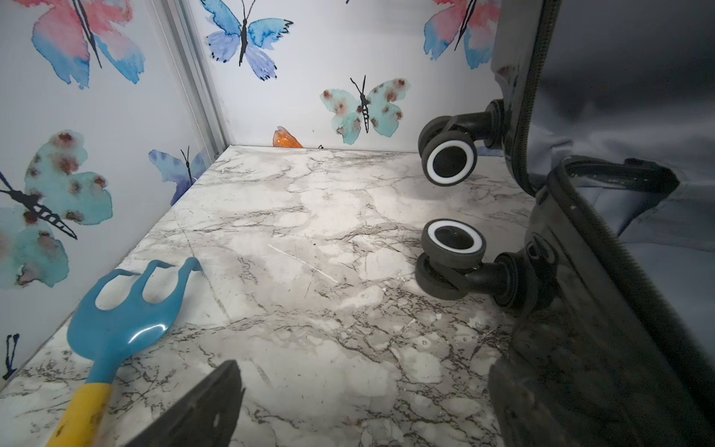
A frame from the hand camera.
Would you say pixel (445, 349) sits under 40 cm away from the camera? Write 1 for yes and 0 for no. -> 1
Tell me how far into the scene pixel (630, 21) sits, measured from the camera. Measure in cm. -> The depth is 15.4 cm.
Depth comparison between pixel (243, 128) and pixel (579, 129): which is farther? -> Pixel (243, 128) is more distant.
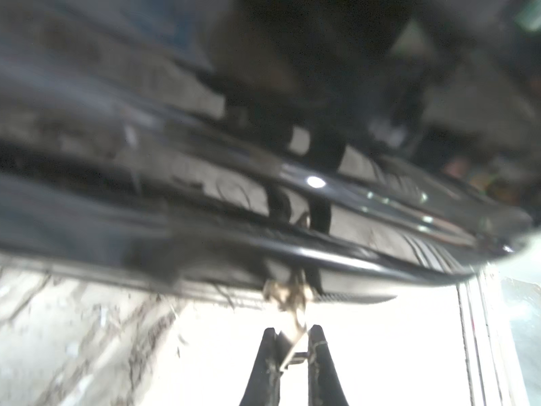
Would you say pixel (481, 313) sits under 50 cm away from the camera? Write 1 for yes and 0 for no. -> 1
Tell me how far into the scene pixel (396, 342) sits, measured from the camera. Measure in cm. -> The depth is 21.8 cm.
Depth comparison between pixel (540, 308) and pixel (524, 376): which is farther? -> Pixel (540, 308) is more distant.
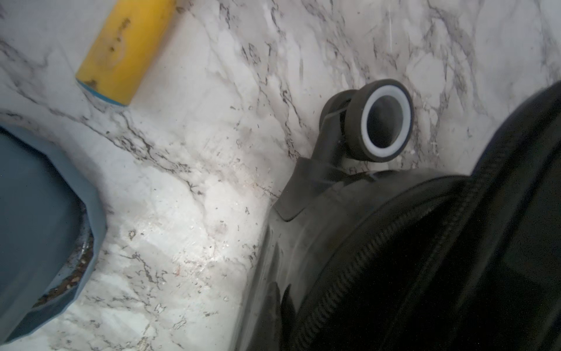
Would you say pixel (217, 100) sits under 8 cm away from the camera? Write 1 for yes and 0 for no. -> 0
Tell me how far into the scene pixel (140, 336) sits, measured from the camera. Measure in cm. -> The depth is 16.3 cm.
